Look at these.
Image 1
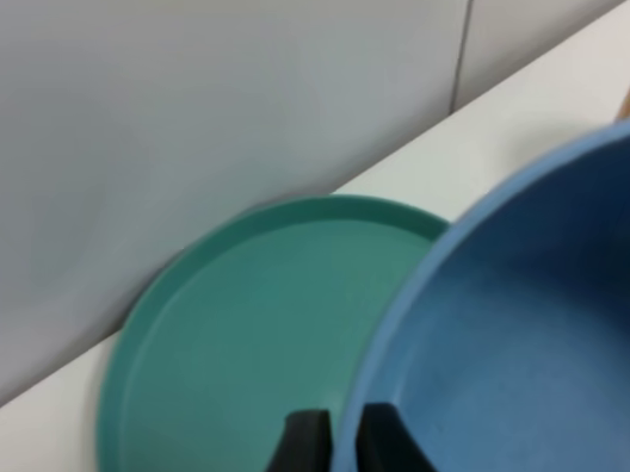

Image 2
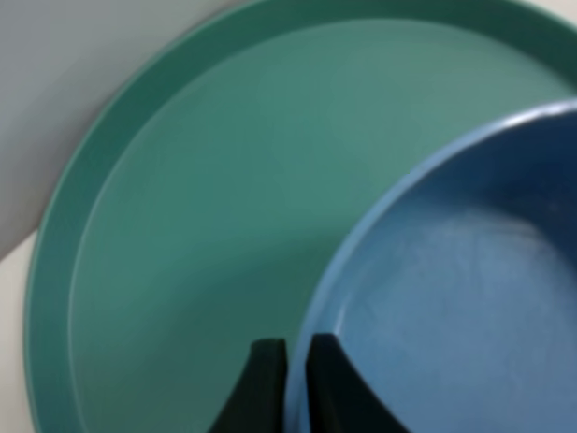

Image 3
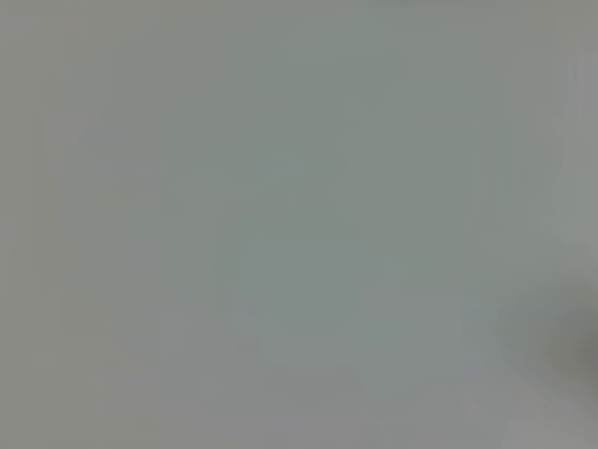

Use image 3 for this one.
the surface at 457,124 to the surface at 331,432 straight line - 7.2 inches.
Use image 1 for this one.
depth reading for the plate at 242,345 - 14.6 inches.
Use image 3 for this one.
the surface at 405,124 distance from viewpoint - 20.0 inches.
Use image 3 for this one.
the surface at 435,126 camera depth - 19.8 inches.
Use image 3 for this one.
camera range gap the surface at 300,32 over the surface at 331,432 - 6.4 inches.
